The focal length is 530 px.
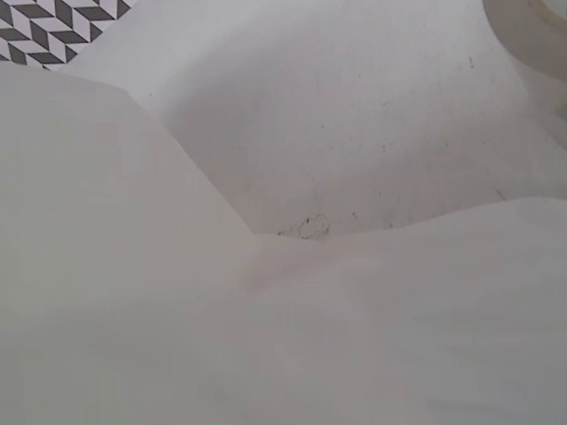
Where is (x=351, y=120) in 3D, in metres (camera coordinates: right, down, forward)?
(0.029, -0.036, 0.227)

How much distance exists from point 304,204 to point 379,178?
0.036m

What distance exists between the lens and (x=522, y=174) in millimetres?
172

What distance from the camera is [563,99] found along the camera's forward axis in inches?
5.28

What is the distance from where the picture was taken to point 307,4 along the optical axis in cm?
28.8

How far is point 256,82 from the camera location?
29.1cm

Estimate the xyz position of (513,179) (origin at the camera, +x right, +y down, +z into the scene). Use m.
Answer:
(0.074, -0.010, 0.173)

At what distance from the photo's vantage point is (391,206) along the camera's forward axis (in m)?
0.198

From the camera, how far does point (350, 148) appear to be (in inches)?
8.74

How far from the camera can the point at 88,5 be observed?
1.694ft

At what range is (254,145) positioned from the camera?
0.884 ft

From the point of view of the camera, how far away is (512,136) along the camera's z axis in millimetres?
178

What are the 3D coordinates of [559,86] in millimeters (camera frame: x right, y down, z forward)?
(65, -28, 127)

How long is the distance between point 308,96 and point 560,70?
140 mm
